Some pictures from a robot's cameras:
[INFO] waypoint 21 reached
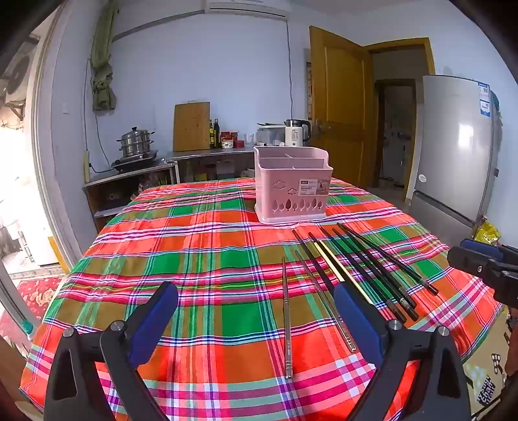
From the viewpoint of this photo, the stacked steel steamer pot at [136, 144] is 1.2 metres away.
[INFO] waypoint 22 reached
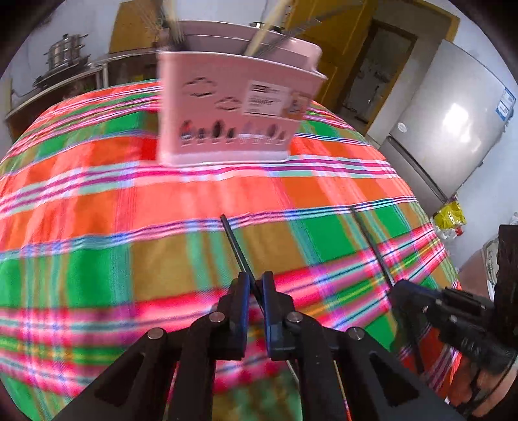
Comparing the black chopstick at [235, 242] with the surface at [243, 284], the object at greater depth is the black chopstick at [235, 242].
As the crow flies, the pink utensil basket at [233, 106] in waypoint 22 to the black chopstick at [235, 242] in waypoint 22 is 0.1 metres.
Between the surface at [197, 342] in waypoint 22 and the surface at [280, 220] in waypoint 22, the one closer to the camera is the surface at [197, 342] in waypoint 22.
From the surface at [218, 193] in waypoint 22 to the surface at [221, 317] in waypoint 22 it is 0.1 metres.
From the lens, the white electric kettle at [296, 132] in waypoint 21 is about 1.4 metres away.
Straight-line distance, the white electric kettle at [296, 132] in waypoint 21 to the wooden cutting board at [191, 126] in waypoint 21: 0.9 metres.
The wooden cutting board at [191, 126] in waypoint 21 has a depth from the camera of 1.5 metres.
